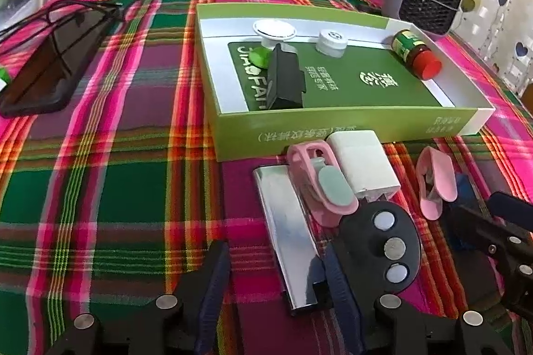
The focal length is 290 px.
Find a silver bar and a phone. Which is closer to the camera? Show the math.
Silver bar: pixel (297, 256), depth ≈ 12.5 cm
Phone: pixel (43, 88), depth ≈ 15.9 cm
Compare the depths: 12.5 < 15.9
Answer: silver bar
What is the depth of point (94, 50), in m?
0.20
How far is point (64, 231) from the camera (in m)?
0.12
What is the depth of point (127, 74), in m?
0.19
